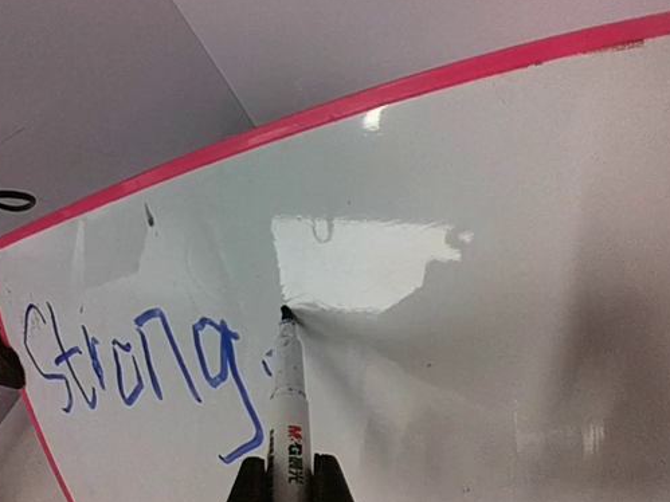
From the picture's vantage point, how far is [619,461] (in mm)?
110

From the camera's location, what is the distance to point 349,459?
14.2 cm

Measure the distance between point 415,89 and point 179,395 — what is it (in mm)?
135

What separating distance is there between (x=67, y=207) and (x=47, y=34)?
537 millimetres

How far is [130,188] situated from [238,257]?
0.051 meters

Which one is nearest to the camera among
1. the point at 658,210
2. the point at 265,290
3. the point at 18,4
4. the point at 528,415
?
the point at 658,210

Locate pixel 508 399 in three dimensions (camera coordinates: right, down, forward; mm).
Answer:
(49, 41, 120)

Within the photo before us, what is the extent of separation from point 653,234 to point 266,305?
4.44 inches

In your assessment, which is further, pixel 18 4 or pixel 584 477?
pixel 18 4

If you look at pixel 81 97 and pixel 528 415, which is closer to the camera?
pixel 528 415

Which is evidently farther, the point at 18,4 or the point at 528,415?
the point at 18,4

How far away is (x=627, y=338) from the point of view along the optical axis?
0.105m

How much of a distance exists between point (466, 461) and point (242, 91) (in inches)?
29.70

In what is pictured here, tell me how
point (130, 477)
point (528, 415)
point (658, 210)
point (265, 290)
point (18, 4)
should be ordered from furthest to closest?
point (18, 4) → point (130, 477) → point (265, 290) → point (528, 415) → point (658, 210)

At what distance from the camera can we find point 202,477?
0.554 ft

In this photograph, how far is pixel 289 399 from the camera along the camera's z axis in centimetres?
10.6

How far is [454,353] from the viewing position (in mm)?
124

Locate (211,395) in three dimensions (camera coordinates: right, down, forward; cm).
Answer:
(-4.4, 5.3, 15.8)

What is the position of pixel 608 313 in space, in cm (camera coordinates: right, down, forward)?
(7.2, 1.6, 10.7)

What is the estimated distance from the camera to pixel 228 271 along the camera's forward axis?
0.145 meters

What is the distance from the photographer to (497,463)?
0.124 meters

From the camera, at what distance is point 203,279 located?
5.87 inches

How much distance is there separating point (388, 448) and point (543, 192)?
0.289 ft
